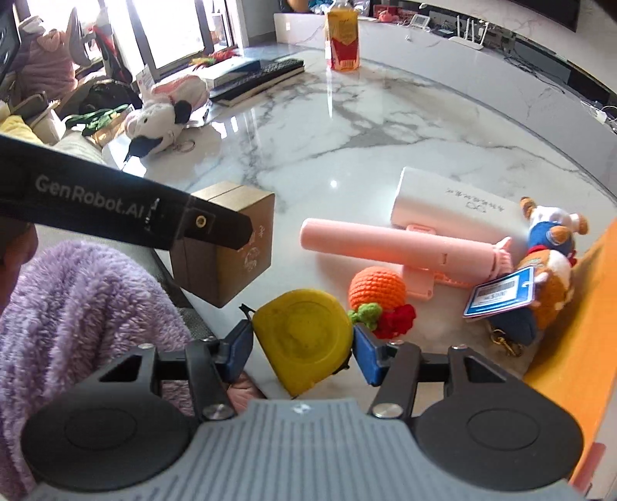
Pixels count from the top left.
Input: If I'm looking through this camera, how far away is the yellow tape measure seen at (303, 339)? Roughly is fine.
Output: 13 cm
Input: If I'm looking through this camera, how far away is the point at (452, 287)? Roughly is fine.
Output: 22 cm
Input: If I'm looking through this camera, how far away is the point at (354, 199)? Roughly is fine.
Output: 29 cm
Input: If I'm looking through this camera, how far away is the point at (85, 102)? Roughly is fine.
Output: 75 cm
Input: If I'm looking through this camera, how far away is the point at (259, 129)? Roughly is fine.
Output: 39 cm
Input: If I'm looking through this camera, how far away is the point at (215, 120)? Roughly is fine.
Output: 42 cm
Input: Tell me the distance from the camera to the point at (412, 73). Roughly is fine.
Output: 147 cm
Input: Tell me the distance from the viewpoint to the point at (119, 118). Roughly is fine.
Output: 68 cm
